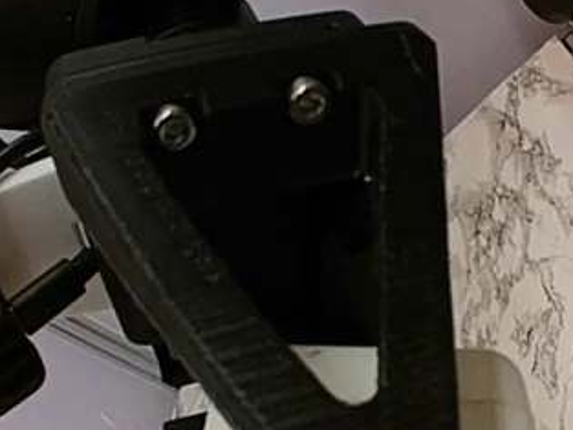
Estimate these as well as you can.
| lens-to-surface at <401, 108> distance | 9.3 cm |
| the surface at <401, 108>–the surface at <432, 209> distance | 1.8 cm |
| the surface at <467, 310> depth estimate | 43.2 cm |
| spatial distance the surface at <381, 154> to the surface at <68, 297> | 8.7 cm |
